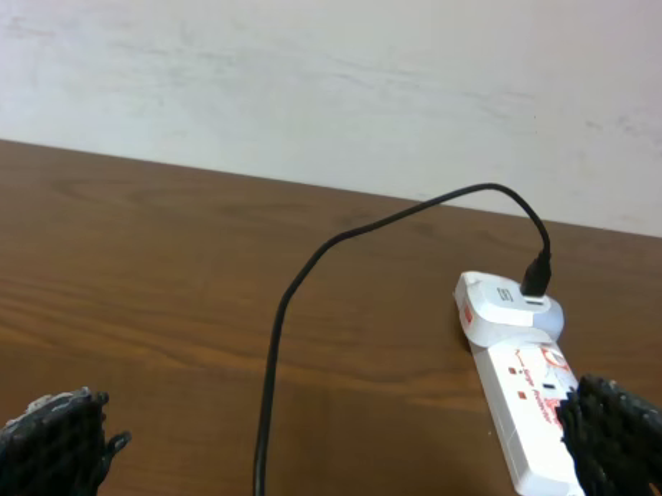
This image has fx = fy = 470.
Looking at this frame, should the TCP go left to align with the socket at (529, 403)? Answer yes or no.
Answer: no
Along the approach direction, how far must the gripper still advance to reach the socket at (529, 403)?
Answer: about 0.159 m
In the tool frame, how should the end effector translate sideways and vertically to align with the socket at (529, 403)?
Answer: right by 0.130 m and down by 0.136 m
